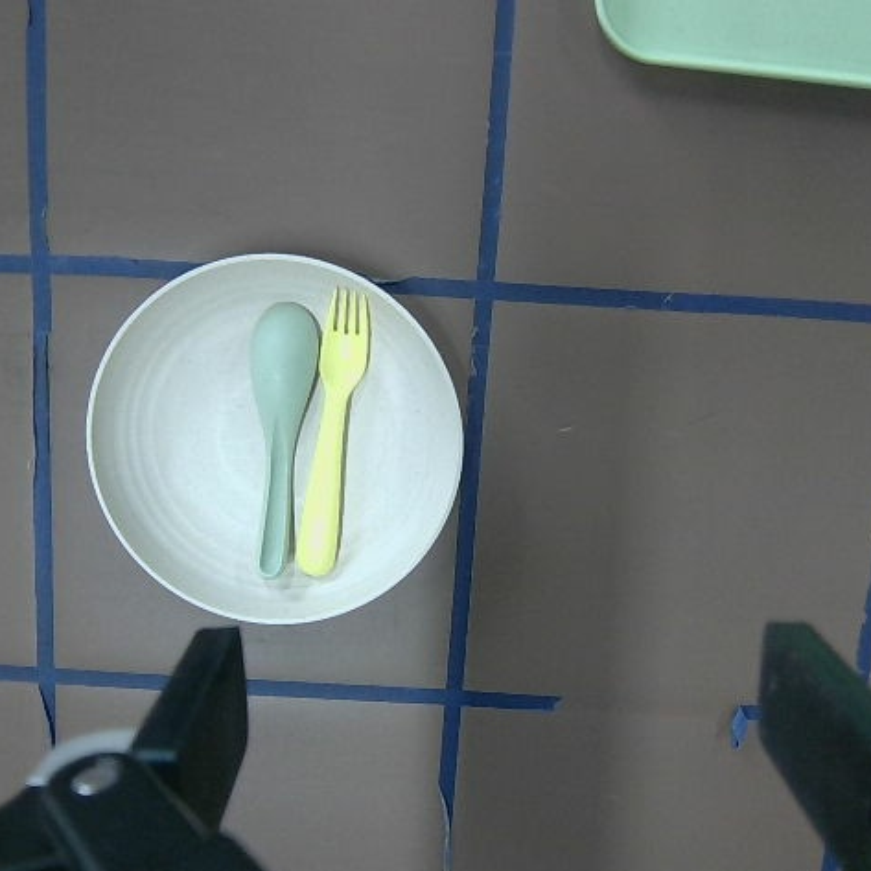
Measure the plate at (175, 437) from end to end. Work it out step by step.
Real span ≈ 19.8 cm
Endpoints: (87, 439), (461, 439)
Span in the image = 461 - 87 = 374 px
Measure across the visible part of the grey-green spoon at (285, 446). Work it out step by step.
Real span ≈ 14.6 cm
Endpoints: (285, 302), (285, 566)
Span in the image = 566 - 302 = 264 px
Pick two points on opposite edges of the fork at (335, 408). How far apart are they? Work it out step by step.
Real span ≈ 15.7 cm
Endpoints: (312, 575), (353, 291)
Span in the image = √((353 - 312)² + (575 - 291)²) = 287 px
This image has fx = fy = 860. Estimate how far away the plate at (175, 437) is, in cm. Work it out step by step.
Distance from the camera = focal length × real span / span in the image = 860 × 19.8 / 374 = 45.5 cm
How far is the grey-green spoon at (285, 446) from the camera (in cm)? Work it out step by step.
Distance from the camera = focal length × real span / span in the image = 860 × 14.6 / 264 = 47.6 cm
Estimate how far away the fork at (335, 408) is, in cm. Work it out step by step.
Distance from the camera = focal length × real span / span in the image = 860 × 15.7 / 287 = 47.0 cm
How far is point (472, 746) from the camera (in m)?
0.512
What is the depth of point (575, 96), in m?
0.446
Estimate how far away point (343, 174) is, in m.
0.454
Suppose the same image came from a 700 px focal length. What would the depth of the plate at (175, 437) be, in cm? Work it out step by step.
Distance from the camera = focal length × real span / span in the image = 700 × 19.8 / 374 = 37.1 cm
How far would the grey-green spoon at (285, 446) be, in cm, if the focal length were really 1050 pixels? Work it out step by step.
Distance from the camera = focal length × real span / span in the image = 1050 × 14.6 / 264 = 58.1 cm
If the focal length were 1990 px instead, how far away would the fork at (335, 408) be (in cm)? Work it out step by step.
Distance from the camera = focal length × real span / span in the image = 1990 × 15.7 / 287 = 108.9 cm
